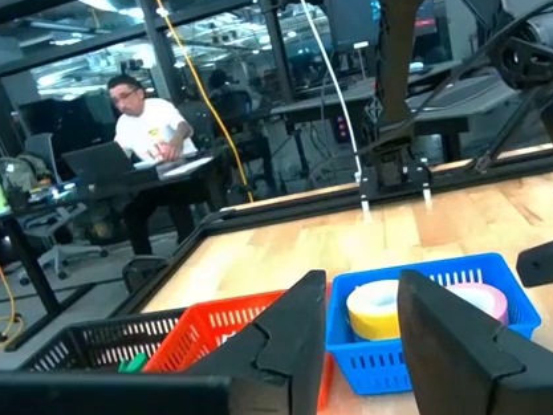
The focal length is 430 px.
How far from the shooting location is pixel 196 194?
8.014 ft

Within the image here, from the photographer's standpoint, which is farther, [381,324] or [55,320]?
[55,320]

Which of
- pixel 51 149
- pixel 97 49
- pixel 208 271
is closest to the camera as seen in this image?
pixel 208 271

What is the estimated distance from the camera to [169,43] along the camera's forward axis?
3360 millimetres

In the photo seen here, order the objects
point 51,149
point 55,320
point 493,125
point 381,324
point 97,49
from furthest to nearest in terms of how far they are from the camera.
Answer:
point 97,49 > point 51,149 > point 55,320 > point 493,125 > point 381,324

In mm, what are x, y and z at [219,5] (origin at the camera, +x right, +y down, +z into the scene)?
(-417, -1507, 3282)

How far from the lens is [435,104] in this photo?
1215 millimetres

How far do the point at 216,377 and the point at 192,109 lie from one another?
3.031 meters

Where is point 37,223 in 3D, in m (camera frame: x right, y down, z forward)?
(-1.946, 0.134, 3.723)

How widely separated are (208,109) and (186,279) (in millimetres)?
2504

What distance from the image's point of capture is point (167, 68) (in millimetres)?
3363

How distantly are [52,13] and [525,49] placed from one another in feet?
13.077

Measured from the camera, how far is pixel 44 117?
369.2 centimetres

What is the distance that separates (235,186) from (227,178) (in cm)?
30.3

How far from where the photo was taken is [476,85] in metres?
1.316

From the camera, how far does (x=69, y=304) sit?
3.014 metres

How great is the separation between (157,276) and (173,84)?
2971 mm

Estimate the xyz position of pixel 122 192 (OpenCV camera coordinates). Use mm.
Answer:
(-756, -71, 2221)

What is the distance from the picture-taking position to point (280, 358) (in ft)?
0.202

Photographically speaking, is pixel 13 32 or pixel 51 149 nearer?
pixel 51 149

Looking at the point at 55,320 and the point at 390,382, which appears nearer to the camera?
the point at 390,382

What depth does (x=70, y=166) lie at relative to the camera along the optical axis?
2.326 meters

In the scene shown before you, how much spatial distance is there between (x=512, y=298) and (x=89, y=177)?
7.645 ft
